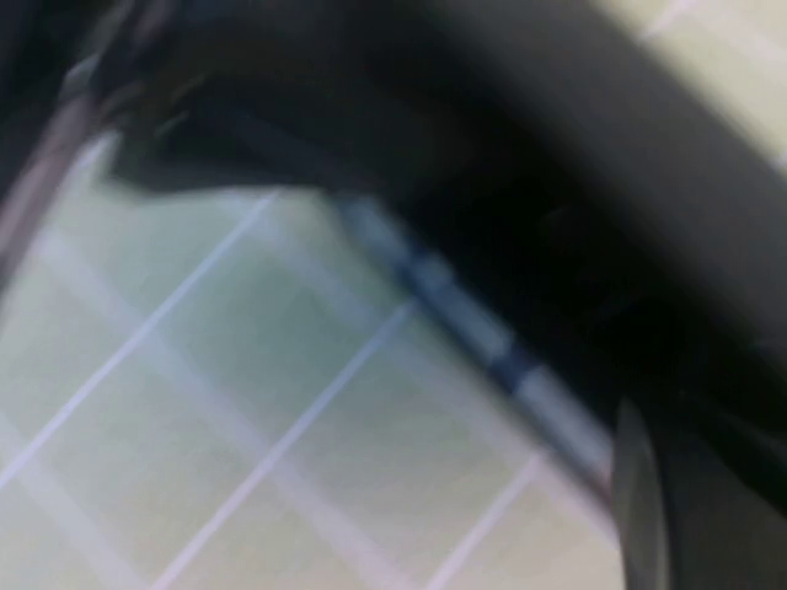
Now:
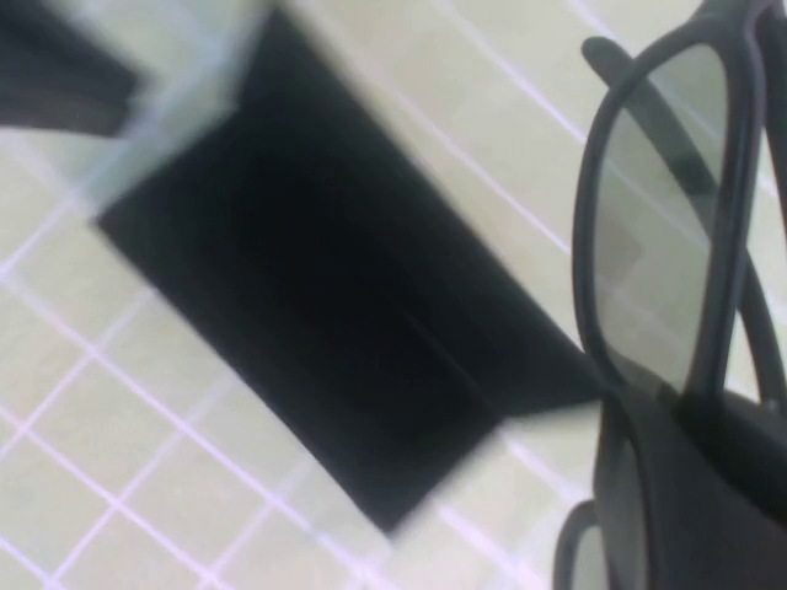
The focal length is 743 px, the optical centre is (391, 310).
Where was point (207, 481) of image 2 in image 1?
out of view
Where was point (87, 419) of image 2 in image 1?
[266, 569]
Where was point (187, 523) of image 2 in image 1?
out of view
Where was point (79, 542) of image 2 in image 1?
out of view
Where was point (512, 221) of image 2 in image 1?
out of view
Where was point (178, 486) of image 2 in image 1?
out of view
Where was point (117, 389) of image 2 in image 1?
[316, 516]
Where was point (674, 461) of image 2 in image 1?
on the gripper
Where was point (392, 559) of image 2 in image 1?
out of view
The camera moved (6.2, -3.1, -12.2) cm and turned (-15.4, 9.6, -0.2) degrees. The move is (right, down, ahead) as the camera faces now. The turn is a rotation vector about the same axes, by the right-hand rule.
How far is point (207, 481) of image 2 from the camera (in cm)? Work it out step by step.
In image 1: out of view, so can't triangulate
Estimated depth: about 30.3 cm
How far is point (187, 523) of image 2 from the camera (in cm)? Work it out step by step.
In image 1: out of view, so can't triangulate
Estimated depth: about 30.3 cm
